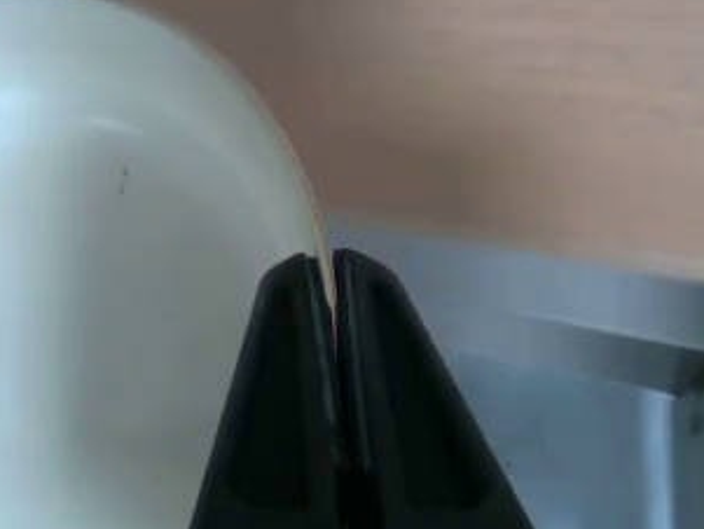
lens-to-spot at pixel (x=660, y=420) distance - 852 mm.
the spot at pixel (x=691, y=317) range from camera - 512 mm.
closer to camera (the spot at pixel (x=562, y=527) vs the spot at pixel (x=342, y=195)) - The spot at pixel (x=342, y=195).
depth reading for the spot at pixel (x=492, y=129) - 210 mm.
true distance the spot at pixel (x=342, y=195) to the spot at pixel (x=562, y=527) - 757 mm.
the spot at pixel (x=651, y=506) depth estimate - 853 mm.
